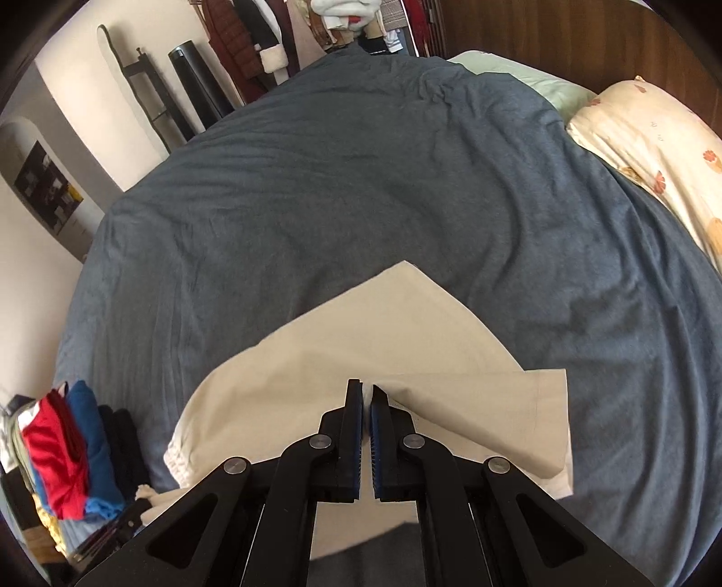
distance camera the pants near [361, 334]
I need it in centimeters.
25.7 centimeters

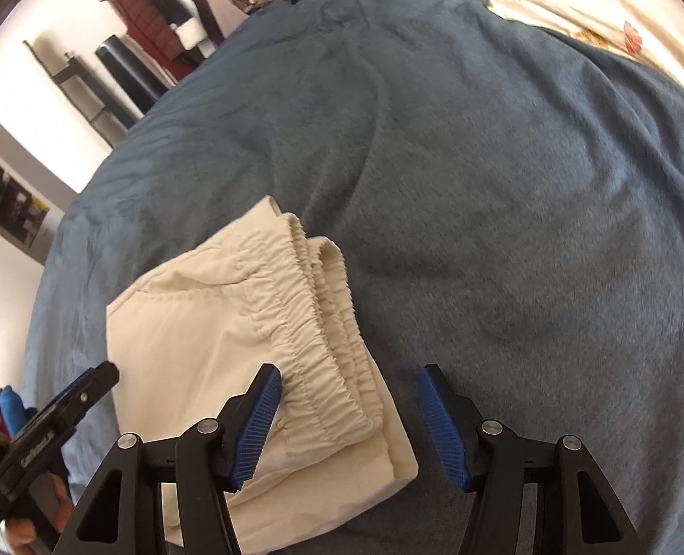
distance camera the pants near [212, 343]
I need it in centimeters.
14.5 centimeters

